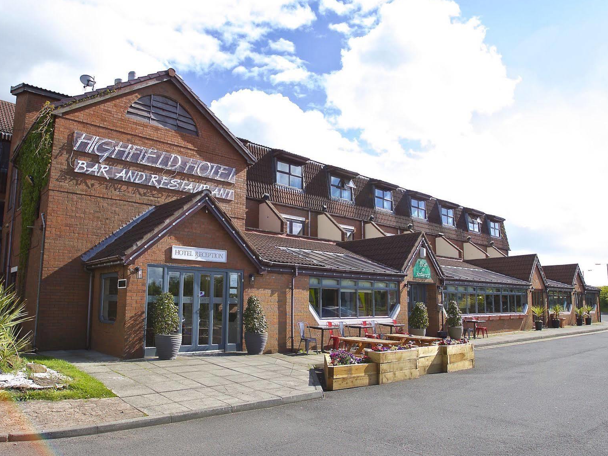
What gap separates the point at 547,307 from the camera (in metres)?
34.4

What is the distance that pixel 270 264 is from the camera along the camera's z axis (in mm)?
15875

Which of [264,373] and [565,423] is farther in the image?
[264,373]

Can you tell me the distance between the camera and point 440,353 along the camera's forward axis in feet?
44.4

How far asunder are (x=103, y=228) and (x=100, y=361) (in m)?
4.67

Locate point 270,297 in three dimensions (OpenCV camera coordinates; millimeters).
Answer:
(-1077, 2245, 16100)

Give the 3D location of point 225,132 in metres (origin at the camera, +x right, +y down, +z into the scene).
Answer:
(-3.03, -3.71, 18.79)

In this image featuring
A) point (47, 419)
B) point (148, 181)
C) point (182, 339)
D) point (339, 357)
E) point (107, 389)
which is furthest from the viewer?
point (148, 181)

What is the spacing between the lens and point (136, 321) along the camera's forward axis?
1304cm

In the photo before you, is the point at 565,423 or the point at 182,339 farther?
the point at 182,339

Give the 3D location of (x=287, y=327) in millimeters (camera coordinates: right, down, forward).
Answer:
(-554, 3259, 16374)

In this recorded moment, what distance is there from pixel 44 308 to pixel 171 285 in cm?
379

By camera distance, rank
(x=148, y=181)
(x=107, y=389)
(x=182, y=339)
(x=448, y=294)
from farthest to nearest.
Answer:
(x=448, y=294), (x=148, y=181), (x=182, y=339), (x=107, y=389)

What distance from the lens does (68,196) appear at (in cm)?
1487

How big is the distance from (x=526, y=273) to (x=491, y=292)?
206 inches

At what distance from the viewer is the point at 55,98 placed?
61.6 ft

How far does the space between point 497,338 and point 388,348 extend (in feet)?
45.1

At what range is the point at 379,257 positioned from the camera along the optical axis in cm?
2284

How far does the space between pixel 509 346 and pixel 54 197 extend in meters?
18.4

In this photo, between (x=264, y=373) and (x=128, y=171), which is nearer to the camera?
(x=264, y=373)

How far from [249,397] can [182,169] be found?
10.5m

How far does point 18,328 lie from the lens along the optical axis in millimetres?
14792

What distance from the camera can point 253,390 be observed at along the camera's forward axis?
9837mm
